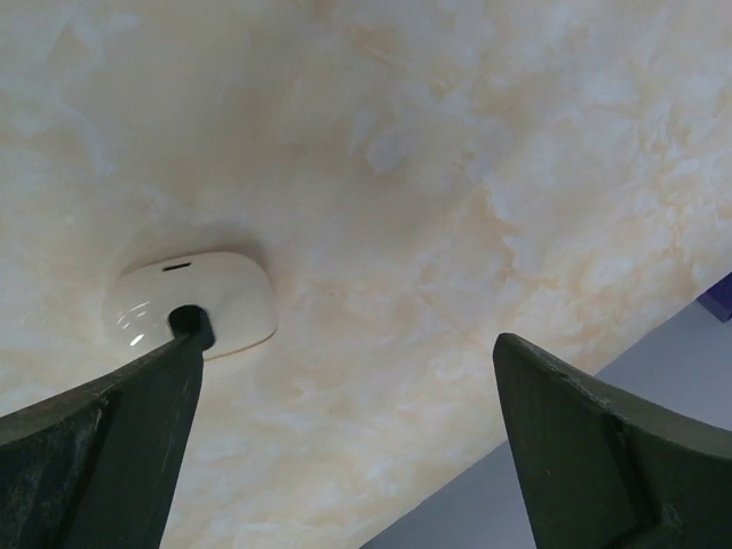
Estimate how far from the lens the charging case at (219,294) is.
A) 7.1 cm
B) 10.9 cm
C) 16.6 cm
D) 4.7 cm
C)

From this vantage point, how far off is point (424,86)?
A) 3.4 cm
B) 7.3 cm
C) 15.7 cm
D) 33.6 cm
C)

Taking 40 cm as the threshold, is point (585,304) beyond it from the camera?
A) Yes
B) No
B)

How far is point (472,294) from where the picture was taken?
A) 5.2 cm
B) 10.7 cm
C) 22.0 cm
C)

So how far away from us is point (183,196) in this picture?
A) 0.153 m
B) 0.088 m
A)

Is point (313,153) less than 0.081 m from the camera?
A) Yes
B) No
B)

